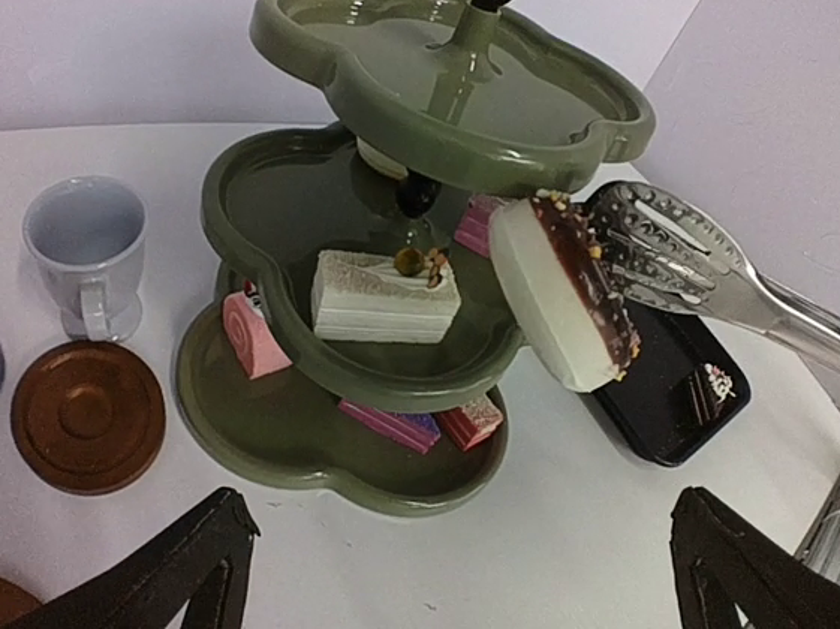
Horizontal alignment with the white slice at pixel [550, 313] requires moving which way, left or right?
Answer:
right
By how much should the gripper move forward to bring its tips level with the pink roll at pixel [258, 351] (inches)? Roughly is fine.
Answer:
8 in
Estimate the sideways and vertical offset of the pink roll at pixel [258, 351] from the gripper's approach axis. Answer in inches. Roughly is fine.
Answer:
5 in left and 4 in down
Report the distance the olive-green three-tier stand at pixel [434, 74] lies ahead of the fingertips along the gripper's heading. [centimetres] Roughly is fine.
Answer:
17 cm
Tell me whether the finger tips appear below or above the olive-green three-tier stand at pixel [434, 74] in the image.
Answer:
below
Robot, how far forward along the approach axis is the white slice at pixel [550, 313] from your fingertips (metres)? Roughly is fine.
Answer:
0.06 m
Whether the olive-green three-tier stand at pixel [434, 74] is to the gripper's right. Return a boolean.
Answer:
false
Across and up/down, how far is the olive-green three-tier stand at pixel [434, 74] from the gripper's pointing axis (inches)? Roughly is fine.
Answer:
1 in left and 3 in up
